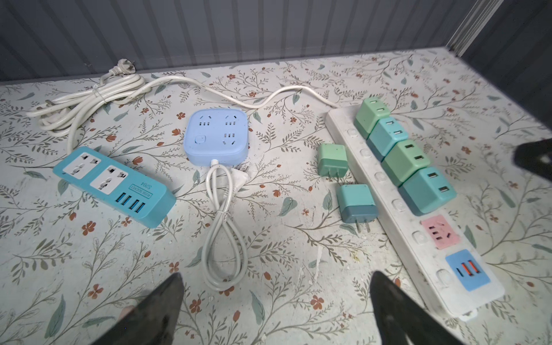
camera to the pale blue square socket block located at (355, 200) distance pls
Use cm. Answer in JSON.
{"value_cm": 26.1}

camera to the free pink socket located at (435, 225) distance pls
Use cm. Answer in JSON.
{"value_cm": 24.3}

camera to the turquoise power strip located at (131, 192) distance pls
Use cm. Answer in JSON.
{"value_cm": 24.8}

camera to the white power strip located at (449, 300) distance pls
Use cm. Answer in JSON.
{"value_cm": 20.2}

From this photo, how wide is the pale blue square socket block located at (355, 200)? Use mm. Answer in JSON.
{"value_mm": 46}

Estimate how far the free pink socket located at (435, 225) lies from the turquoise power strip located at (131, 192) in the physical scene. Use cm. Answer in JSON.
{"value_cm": 38.9}

